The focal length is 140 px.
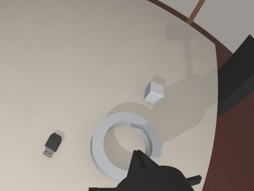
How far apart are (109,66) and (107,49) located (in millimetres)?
59

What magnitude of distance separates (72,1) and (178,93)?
1.643 ft

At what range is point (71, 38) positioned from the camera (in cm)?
32.1

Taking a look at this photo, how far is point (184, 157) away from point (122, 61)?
24.6cm

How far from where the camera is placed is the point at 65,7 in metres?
0.41

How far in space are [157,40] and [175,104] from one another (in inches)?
9.65

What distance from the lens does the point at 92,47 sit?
12.79 inches

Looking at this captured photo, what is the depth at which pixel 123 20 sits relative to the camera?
457 mm

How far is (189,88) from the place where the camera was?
0.36 meters

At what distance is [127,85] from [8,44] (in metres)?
0.30

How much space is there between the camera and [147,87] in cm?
28.8

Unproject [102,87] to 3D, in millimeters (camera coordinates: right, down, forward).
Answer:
(-47, -14, 269)

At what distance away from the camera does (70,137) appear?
198 millimetres

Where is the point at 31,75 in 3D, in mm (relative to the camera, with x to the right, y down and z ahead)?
(-180, -37, 229)

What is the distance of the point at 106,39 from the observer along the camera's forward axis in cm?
36.1

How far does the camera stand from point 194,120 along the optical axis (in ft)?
1.00

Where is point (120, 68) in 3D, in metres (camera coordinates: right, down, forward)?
(-0.014, -0.060, 0.315)
